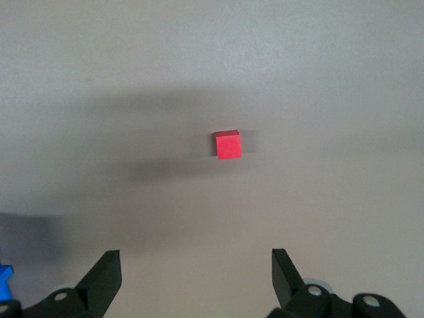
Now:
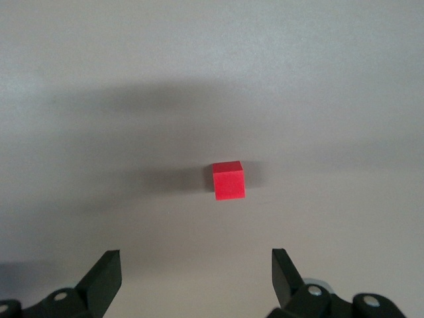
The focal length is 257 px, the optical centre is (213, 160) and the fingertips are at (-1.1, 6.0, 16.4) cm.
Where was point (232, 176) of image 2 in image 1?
[231, 140]
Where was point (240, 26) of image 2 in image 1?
[238, 20]
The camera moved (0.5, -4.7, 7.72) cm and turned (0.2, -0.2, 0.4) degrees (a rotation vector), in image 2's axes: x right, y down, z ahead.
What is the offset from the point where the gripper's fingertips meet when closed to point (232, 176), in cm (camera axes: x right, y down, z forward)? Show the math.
Match in image 1: (231, 140)
Lens distortion: small
With the camera's turn undone = (231, 140) rotated by (-0.2, 0.2, -0.4) degrees = (232, 141)
Disparity in y = 141 - 176 = -35 px
Pixels from centre = 141 - 160 = -19 px
Depth = (focal length * move down - pixels from centre * move ahead) / disparity = (257 * (-4.7) - (-19) * 7.72) / (-35) = (-1207.9 - (-146.68)) / (-35) = -1061.22 / (-35) = 30.3 cm
Right of the camera = (x - centre x) * depth / focal length = (232 - 213) * 30.3 / 257 = 2.2 cm
Down from the camera = (y - centre y) * depth / focal length = (176 - 160) * 30.3 / 257 = 1.9 cm
Offset = (right, down, depth) - fingertips = (2.2, 1.9, 30.3) - (-1.1, 6.0, 16.4) = (3.3, -4.1, 13.9) cm
Would closing now pinch that exact spot? no
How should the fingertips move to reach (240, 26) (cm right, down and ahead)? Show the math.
Match in image 1: (238, 20)
Lens distortion: small
With the camera's turn undone = (238, 20) rotated by (-0.2, 0.2, -0.4) degrees = (238, 21)
Disparity in y = 21 - 26 = -5 px, too small to triangulate
Depth by eye ~ 27.8 cm
Right of the camera = (x - centre x) * depth / focal length = (240 - 213) * 27.8 / 257 = 2.9 cm
Down from the camera = (y - centre y) * depth / focal length = (26 - 160) * 27.8 / 257 = -14.5 cm
Offset = (right, down, depth) - fingertips = (2.9, -14.5, 27.8) - (-1.1, 6.0, 16.4) = (4.0, -20.5, 11.4) cm
Would closing now pinch that exact spot? no
